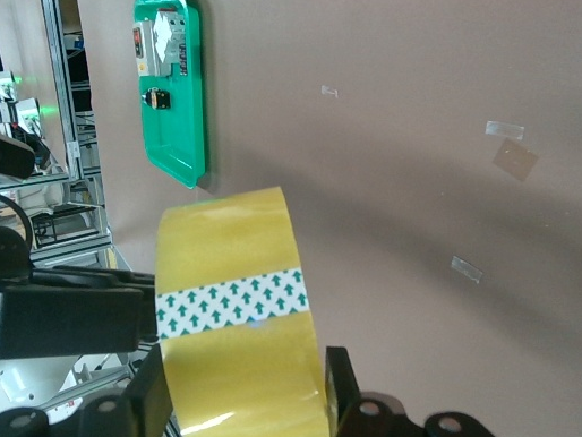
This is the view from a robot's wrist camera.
The roll near (234, 343) or the surface at (537, 356): which one is farther away from the camera?
Answer:
surface at (537, 356)
Are the camera and the surface at (369, 302) separated by more than 0.35 meters? Answer yes or no.
Answer:
yes
Would the surface at (580, 353) be more than 0.5 meters from the camera in this shot? Answer yes or no.
Answer:
no
depth of the surface at (234, 243)
In m, please.
Answer:
0.142
What depth does the camera see the surface at (223, 126) at (m)?
Answer:
0.721
